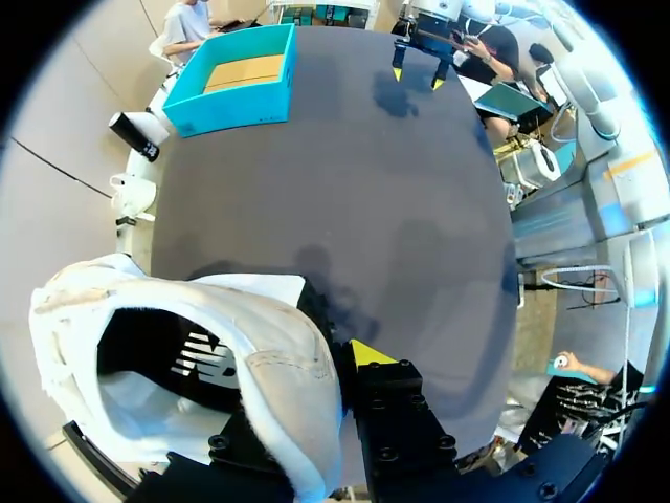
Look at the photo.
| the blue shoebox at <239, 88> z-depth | 329 mm. |
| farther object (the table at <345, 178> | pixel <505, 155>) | Pixel <505, 155>. |
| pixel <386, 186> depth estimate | 473 mm. |
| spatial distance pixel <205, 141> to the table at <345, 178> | 383 mm. |
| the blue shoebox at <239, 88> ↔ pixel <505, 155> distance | 2235 mm. |
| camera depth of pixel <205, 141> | 451 mm. |
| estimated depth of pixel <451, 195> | 488 mm. |
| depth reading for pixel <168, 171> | 433 mm. |
